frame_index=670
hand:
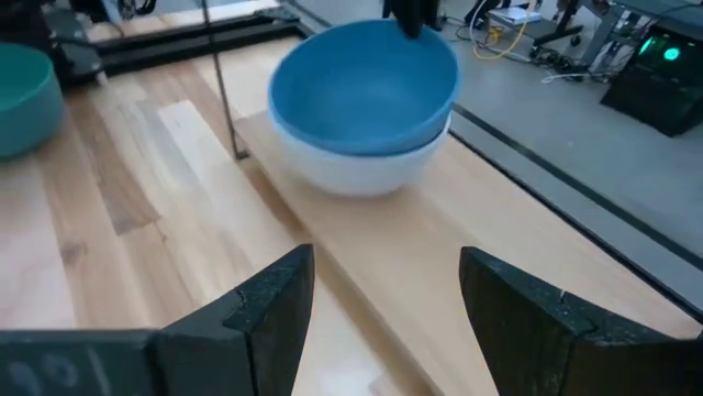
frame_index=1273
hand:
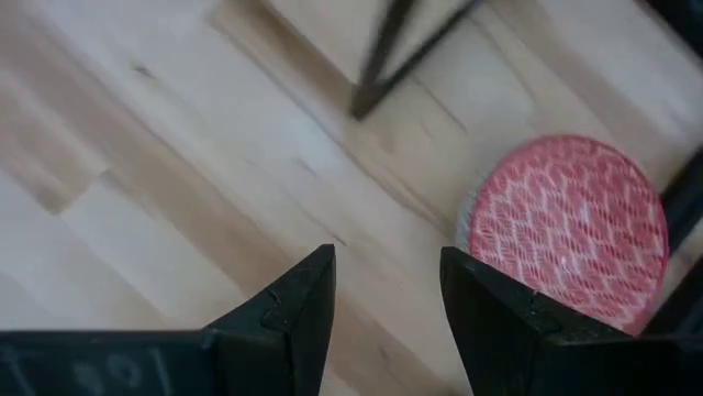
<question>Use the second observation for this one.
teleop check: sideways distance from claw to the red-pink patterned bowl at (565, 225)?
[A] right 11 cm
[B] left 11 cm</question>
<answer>A</answer>
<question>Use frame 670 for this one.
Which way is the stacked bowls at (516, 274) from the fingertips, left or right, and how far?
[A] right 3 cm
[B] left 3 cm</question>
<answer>A</answer>
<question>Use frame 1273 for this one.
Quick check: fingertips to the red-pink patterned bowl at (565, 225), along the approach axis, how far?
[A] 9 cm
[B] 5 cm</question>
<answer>A</answer>
